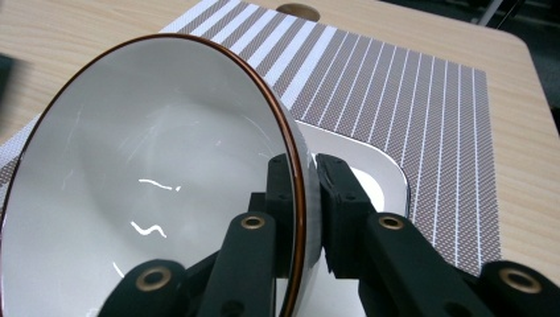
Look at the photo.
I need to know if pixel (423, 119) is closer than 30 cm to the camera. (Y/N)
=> Y.
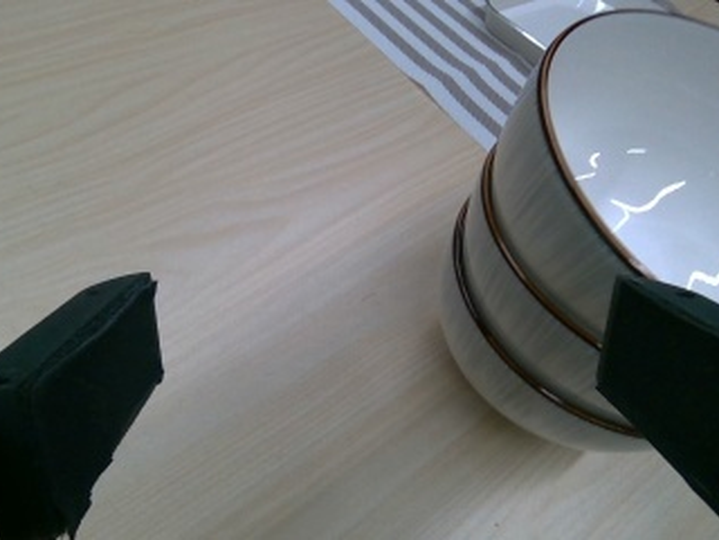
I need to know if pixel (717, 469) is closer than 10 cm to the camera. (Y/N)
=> Y.
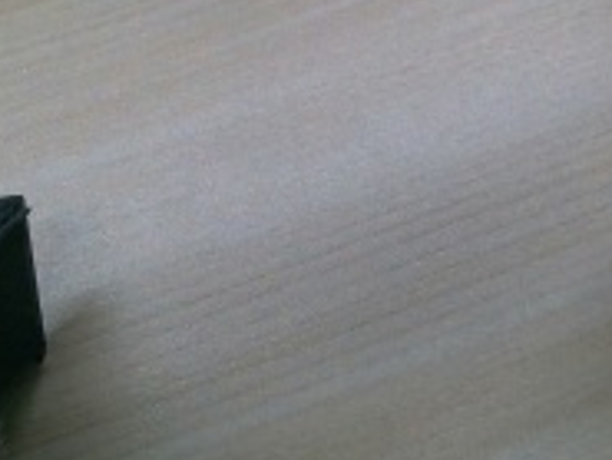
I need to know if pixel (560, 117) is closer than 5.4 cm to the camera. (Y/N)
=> N.
